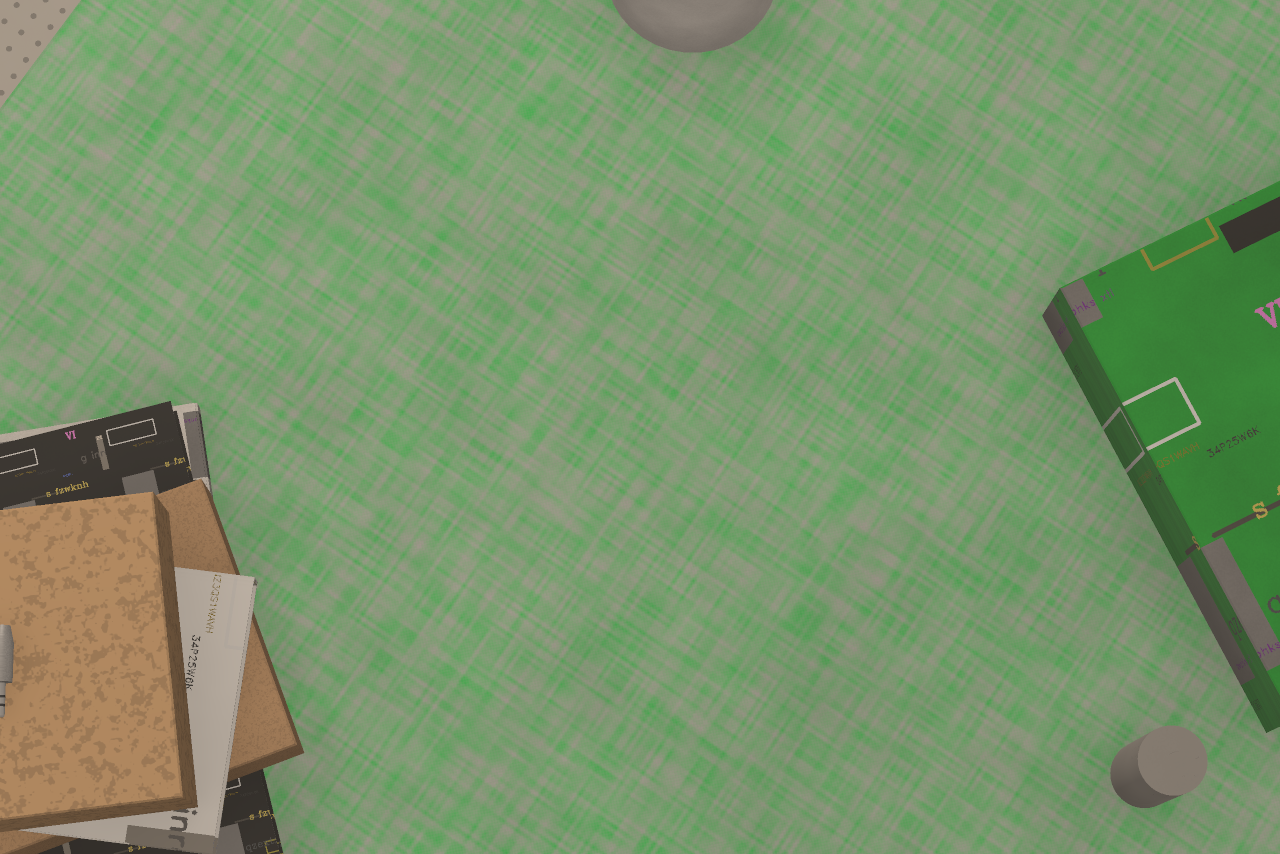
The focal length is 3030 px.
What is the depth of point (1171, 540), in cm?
135.9
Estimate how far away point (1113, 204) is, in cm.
140.5
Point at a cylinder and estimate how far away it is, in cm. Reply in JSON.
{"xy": [1159, 767], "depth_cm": 128.6}
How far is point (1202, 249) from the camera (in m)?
1.346
